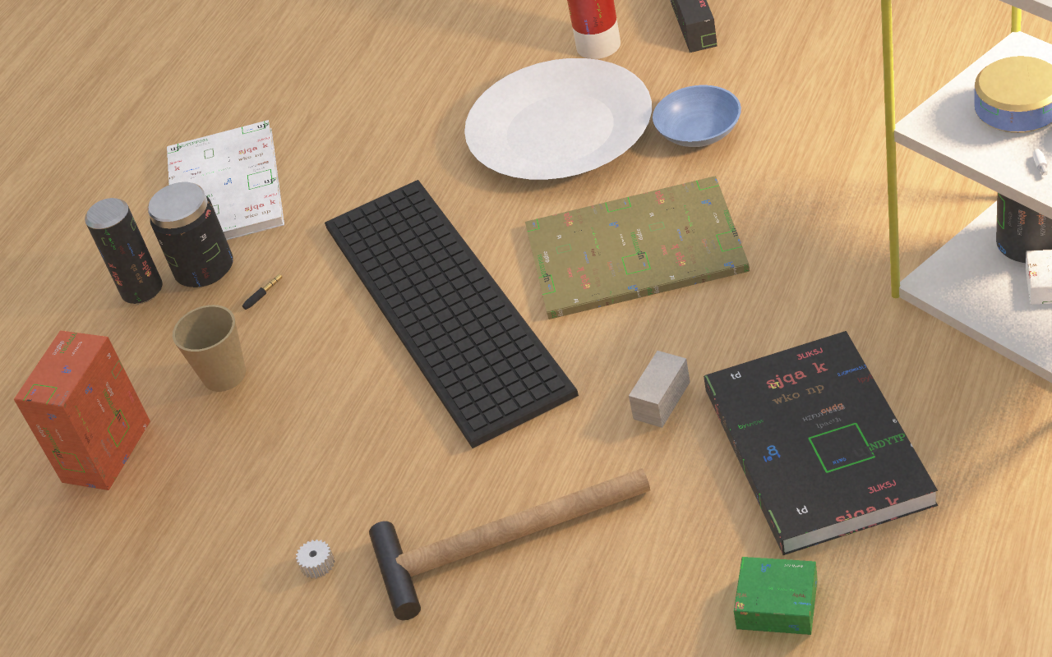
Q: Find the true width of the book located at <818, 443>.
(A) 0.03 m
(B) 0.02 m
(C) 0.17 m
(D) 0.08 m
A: C
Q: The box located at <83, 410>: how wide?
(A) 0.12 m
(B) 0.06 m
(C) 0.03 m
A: A
